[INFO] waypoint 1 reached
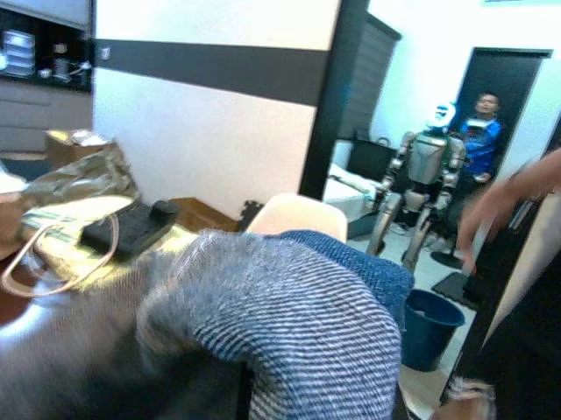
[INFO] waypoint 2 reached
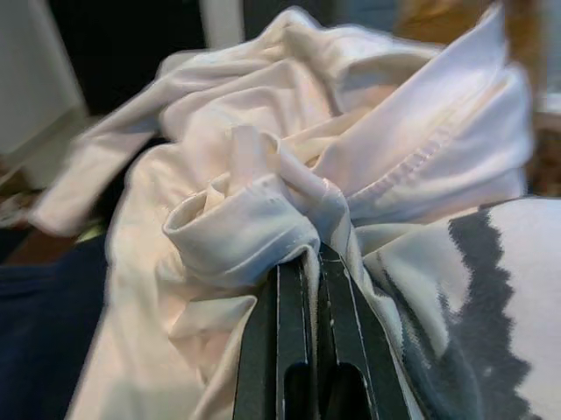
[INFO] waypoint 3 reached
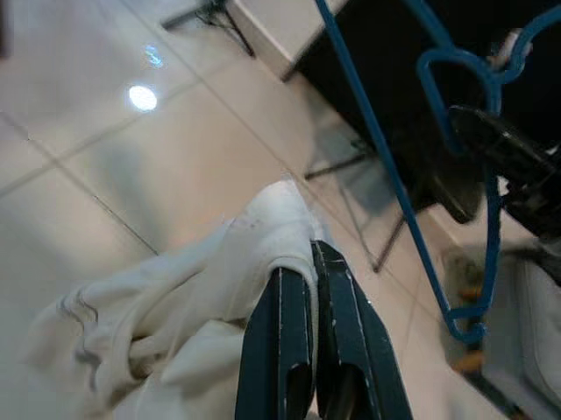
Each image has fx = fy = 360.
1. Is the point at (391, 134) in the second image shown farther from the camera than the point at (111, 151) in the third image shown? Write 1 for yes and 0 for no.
0
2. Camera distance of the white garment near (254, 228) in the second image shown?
0.087m
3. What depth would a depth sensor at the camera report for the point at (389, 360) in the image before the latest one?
0.068m
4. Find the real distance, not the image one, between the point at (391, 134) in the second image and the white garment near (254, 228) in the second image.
0.051m
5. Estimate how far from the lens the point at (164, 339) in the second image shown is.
0.114m
